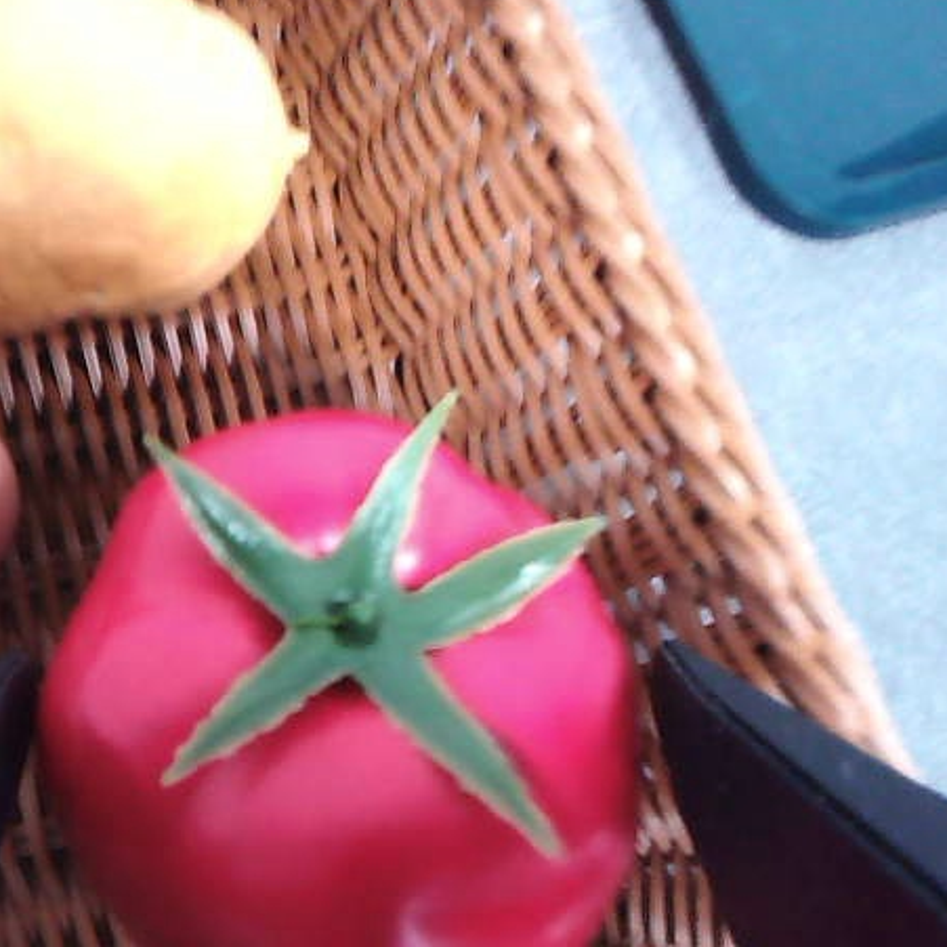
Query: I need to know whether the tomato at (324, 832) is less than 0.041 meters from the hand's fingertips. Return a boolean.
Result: true
